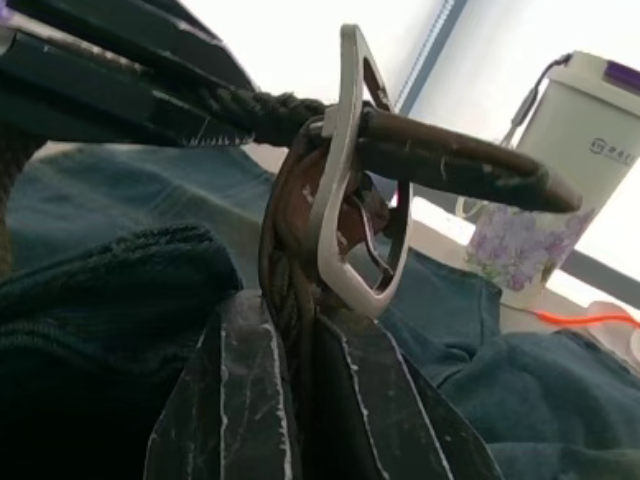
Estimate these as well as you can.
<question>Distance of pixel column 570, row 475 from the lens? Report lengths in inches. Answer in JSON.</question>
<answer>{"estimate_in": 10.6}</answer>
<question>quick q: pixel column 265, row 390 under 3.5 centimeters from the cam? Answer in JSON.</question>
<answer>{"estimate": false}</answer>
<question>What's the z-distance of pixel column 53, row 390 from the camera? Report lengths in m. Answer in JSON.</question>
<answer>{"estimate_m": 0.094}</answer>
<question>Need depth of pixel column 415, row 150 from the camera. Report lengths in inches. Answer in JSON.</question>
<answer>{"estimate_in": 3.9}</answer>
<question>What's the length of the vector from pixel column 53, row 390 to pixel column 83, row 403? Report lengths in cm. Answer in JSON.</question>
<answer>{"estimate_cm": 0.7}</answer>
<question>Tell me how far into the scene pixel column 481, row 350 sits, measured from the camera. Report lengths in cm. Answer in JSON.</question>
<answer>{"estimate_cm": 33.3}</answer>
